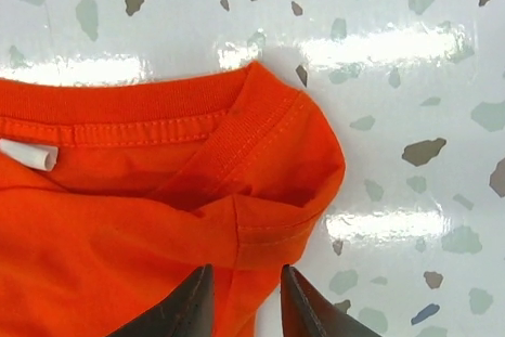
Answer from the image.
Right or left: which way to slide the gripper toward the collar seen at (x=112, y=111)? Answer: Should be left.
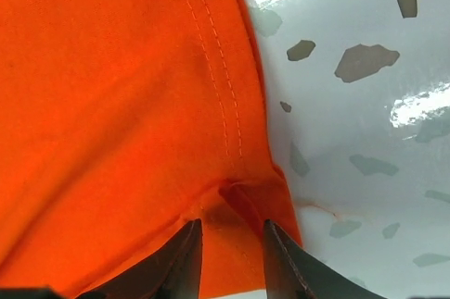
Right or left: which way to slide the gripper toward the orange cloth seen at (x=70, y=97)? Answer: Should be left.
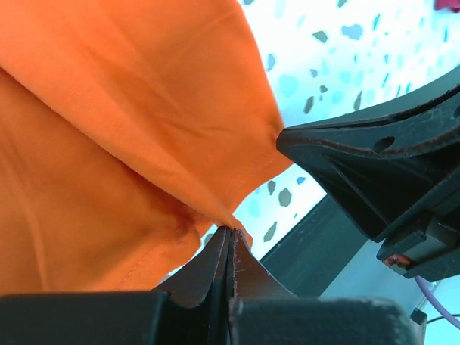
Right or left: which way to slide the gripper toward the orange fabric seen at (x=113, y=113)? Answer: Should be left.
